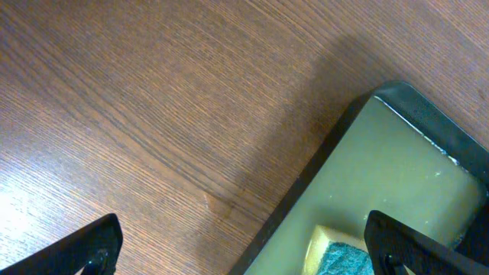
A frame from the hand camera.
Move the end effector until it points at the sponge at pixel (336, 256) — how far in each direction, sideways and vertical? Jog 3.1 inches right and 4.4 inches down.
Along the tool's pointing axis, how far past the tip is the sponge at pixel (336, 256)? Close to 2.9 inches.
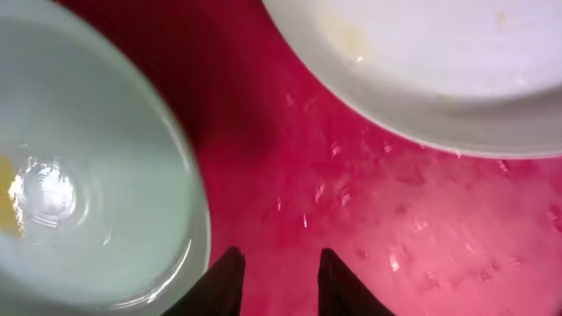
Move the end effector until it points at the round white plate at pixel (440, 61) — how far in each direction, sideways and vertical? Jog 2.4 inches right and 2.3 inches up.
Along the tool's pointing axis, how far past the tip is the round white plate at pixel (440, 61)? Close to 1.6 inches.
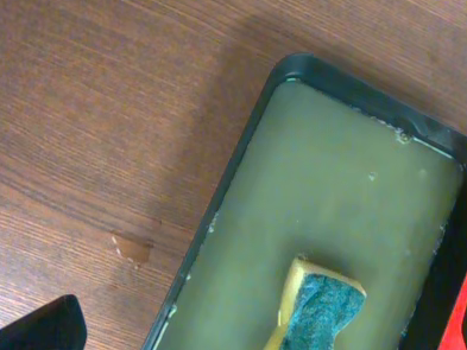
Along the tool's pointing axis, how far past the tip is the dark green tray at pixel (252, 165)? Close to 7.8 inches.
